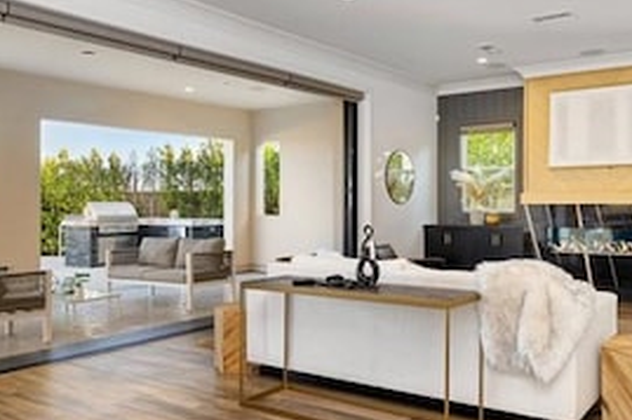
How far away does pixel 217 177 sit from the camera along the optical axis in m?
12.6

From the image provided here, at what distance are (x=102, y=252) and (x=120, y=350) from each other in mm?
5956

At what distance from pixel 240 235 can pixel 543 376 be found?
8.57m

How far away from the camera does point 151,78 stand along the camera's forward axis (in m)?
8.68

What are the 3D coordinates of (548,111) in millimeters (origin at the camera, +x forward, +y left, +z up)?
(7543, -2862, 1201)

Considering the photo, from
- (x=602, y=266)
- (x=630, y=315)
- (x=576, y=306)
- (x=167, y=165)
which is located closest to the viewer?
(x=576, y=306)

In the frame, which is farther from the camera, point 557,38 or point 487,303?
point 557,38

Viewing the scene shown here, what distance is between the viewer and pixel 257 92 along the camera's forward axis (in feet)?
31.6

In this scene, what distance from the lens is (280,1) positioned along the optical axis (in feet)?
17.9

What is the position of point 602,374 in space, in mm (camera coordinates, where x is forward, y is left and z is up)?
(3208, -1514, -866)

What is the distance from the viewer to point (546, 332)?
3.02m

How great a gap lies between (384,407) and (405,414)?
175 mm

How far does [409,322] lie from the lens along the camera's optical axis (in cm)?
360

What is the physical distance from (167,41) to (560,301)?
3861mm

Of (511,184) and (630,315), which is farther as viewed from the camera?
(511,184)

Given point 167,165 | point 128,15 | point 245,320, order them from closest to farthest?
point 245,320, point 128,15, point 167,165

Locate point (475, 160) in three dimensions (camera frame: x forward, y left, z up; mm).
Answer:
(8982, -2330, 705)

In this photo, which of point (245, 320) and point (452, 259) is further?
point (452, 259)

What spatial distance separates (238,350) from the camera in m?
4.44

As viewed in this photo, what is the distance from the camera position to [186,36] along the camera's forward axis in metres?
5.57

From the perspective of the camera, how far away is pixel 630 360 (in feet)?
9.94

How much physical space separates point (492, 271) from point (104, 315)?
16.0 feet

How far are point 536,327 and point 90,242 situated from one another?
924 cm
